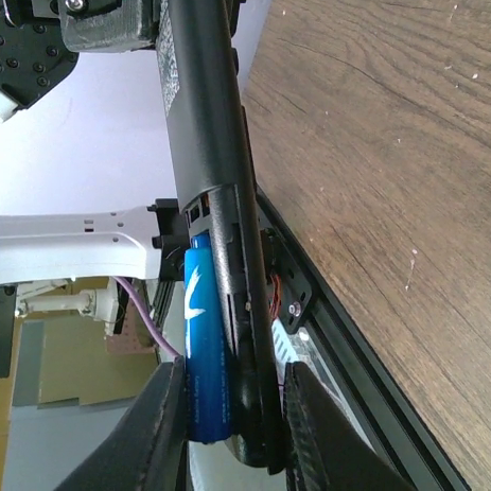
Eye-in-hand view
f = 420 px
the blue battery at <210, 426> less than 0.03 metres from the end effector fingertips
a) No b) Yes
b) Yes
